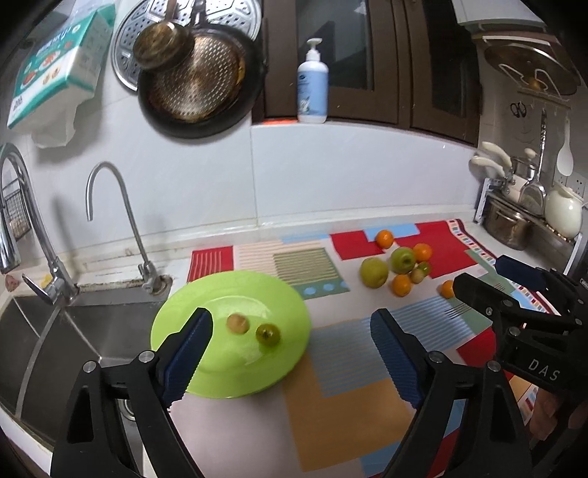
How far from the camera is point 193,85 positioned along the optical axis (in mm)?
263

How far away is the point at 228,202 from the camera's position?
16.95 inches

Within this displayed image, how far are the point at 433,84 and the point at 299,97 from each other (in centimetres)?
42.4

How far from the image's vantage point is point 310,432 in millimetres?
172

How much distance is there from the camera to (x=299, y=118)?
39.9 cm

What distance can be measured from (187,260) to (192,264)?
3.8cm

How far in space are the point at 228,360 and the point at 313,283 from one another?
0.622ft

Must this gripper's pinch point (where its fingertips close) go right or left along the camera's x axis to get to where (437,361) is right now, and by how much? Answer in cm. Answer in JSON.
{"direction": "right", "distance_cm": 5.5}

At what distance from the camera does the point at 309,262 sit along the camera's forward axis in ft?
1.394

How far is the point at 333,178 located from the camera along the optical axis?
17.70 inches

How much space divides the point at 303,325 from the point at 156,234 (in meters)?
0.365

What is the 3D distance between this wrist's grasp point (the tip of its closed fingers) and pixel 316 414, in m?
0.152

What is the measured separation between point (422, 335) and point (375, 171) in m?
0.355

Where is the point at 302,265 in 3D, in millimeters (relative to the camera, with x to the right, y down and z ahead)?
(20, 29, 418)

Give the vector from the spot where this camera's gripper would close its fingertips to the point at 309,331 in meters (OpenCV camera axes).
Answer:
(0.023, 0.067, 0.138)

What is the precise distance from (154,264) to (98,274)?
0.173 metres

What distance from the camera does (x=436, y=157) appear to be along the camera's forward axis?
18.37 inches

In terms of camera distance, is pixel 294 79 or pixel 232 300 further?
pixel 294 79

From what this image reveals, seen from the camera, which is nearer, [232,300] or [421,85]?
[232,300]

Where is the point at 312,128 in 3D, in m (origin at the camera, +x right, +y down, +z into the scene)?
(0.041, -0.231, 0.386)

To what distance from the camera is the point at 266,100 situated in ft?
1.302

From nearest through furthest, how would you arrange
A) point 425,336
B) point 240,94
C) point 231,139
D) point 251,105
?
point 425,336, point 240,94, point 251,105, point 231,139

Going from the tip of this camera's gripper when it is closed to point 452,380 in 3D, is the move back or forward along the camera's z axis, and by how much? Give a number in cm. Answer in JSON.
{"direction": "back", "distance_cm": 7.8}

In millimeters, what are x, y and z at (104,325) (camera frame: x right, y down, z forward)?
(-350, 142, 298)

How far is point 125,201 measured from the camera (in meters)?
0.285

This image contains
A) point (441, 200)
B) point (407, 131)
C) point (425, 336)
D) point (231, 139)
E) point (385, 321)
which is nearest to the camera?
point (385, 321)

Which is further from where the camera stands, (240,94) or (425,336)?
(240,94)
